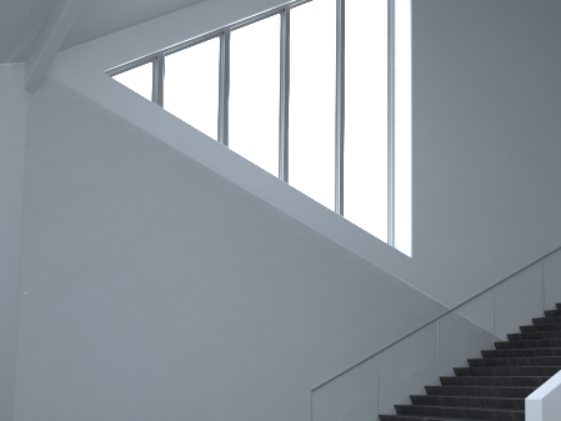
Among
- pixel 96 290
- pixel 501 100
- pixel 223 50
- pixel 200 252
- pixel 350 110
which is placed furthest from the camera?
pixel 501 100

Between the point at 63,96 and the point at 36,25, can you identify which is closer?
the point at 36,25

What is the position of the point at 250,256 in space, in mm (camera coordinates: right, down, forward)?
(-490, 765, 18369)

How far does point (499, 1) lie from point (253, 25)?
596 cm

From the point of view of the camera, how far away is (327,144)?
2041 cm

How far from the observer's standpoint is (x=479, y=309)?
2141cm

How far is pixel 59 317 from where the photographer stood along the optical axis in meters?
16.3

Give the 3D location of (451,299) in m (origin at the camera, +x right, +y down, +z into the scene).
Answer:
(3.27, 1.70, 21.01)

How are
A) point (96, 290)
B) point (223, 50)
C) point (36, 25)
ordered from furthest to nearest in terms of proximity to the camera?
point (223, 50)
point (96, 290)
point (36, 25)

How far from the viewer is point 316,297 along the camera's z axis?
62.6 ft

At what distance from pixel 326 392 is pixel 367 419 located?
1.04m

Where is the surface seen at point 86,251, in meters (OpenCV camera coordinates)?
(-2.87, 0.61, 16.65)

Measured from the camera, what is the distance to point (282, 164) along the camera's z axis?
19624 millimetres

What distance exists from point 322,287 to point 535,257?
18.5 feet

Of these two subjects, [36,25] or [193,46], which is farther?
[193,46]

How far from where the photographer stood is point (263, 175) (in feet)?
61.4

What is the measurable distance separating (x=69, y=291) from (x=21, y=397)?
1666 mm

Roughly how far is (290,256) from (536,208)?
650 cm

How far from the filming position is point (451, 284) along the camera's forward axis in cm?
2104

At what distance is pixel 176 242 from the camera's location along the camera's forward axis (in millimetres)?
17573

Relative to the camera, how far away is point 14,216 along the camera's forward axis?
15.9 m

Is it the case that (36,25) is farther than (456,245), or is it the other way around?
(456,245)

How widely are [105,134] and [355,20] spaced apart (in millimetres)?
6299
